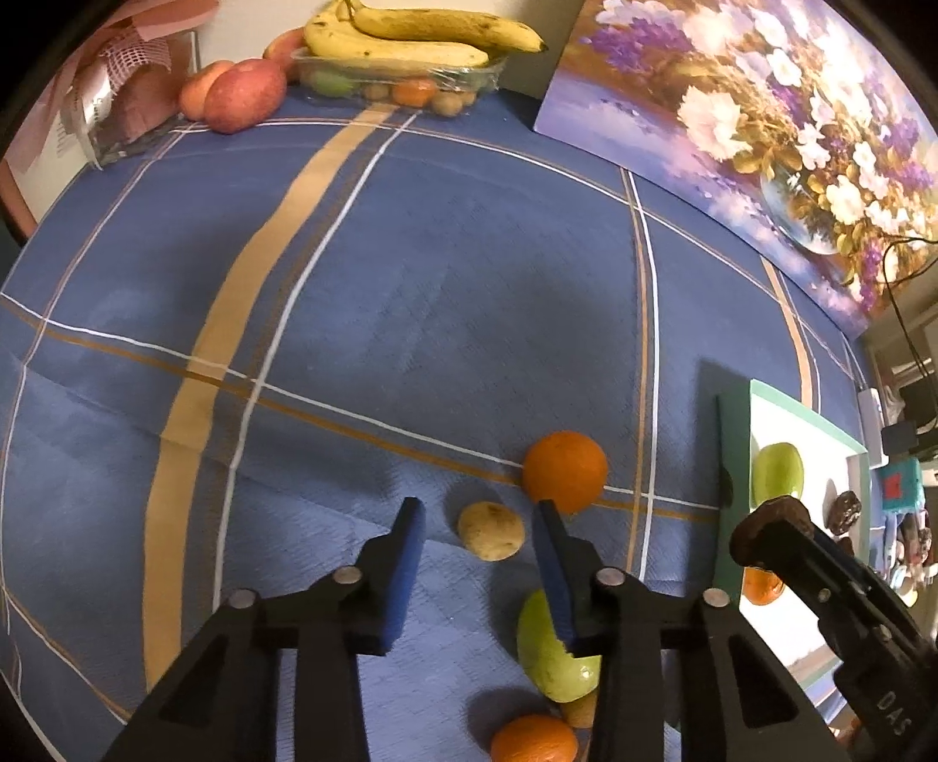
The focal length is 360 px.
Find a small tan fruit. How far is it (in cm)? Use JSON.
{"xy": [490, 527], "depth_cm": 13.3}
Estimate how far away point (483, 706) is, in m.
0.124
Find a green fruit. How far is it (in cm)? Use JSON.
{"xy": [564, 678], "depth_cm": 10.7}
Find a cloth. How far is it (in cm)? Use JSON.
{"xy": [434, 295], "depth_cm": 17.3}
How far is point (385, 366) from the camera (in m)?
0.158
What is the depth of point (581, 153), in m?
0.251
